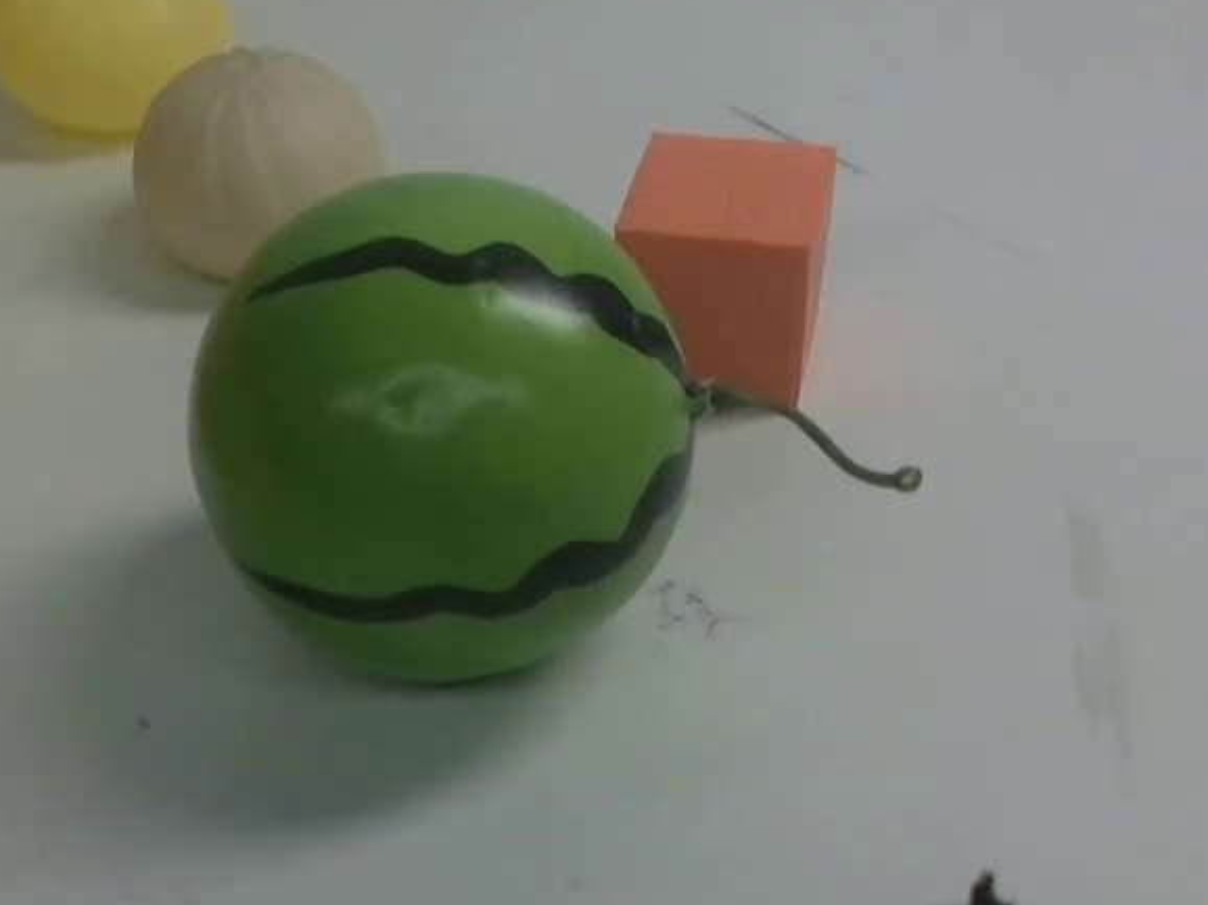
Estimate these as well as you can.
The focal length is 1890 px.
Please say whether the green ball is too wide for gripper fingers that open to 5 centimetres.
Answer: yep
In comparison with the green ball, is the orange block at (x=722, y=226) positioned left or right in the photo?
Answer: right
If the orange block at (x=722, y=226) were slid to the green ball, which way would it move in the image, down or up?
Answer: down
